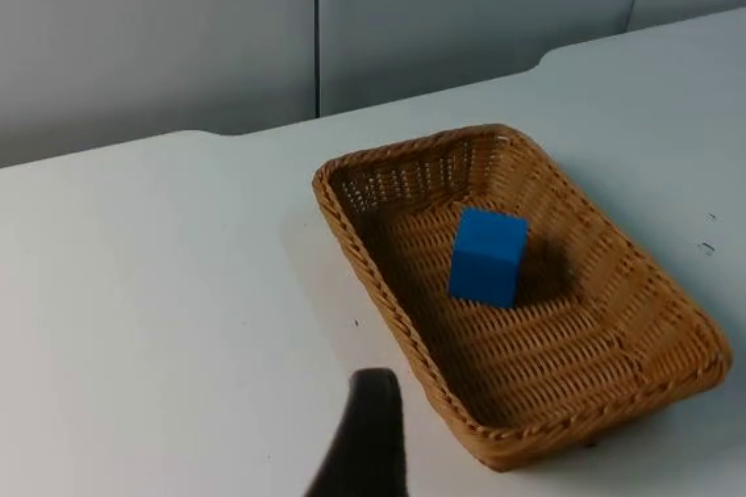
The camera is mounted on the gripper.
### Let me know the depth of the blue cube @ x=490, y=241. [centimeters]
59.1 centimeters

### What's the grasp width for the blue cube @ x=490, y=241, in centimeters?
4.7 centimeters

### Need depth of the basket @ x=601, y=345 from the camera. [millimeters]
582 millimeters

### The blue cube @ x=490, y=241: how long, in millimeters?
68 millimeters

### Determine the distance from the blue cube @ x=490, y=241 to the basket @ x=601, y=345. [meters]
0.107 meters

